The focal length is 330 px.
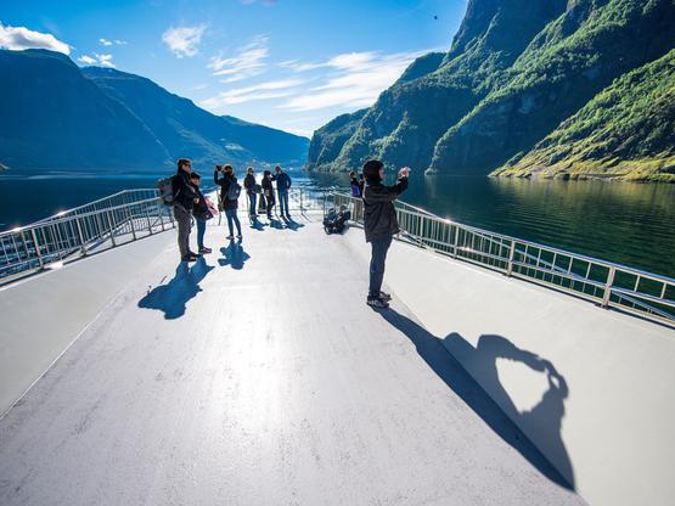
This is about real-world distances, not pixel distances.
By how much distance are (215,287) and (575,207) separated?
51.7m

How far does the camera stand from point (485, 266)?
16.9 ft

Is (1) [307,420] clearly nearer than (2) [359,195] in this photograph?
Yes

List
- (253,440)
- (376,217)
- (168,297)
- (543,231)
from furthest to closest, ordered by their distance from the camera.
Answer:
(543,231) → (168,297) → (376,217) → (253,440)

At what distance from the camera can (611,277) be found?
3.19 m

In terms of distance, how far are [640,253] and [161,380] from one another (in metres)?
31.7

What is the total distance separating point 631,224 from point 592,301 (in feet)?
132

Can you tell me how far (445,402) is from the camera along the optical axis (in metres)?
3.35

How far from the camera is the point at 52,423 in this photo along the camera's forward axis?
327 cm

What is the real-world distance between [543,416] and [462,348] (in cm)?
127

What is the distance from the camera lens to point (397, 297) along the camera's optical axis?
5878 mm

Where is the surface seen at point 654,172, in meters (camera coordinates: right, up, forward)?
(77.15, 19.68, 73.18)

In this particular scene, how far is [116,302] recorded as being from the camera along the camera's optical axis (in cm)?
585

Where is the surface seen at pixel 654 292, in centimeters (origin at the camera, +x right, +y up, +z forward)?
(1816, -225, 1723)

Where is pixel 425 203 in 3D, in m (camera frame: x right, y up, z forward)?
(15.57, 8.69, 56.36)

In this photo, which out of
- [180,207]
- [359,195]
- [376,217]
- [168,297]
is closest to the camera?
[376,217]

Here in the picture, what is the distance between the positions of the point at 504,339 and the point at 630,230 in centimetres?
3749

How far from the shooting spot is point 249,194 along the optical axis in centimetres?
1296

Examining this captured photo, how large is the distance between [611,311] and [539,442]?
1447mm

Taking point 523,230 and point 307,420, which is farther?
point 523,230

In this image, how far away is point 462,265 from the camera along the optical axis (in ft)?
16.6

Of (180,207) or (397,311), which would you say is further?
(180,207)

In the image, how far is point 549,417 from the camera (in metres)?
2.82
